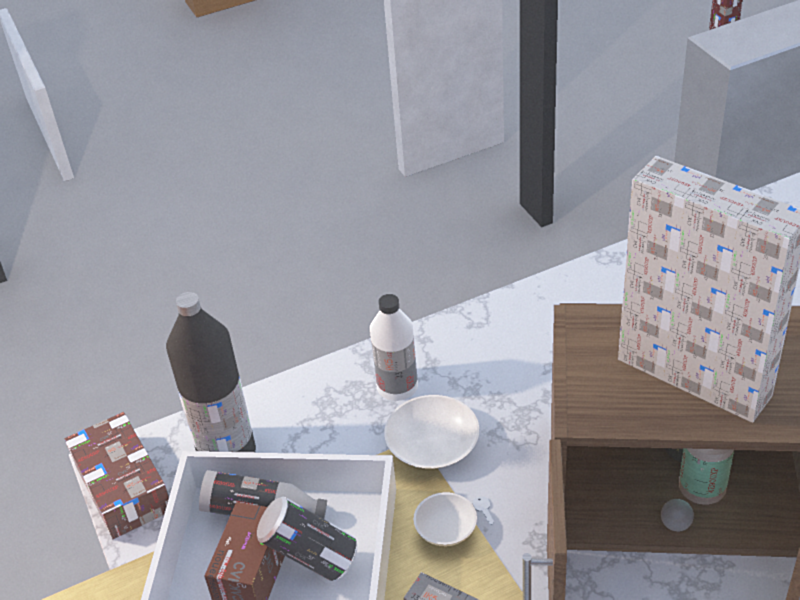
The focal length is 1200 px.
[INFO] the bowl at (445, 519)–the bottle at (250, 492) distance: 0.27 m
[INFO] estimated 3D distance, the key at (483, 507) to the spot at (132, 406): 1.66 m
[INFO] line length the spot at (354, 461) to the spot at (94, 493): 0.37 m
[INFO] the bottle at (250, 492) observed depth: 1.65 m
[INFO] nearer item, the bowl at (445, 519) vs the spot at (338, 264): The bowl at (445, 519)
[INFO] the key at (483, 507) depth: 1.68 m
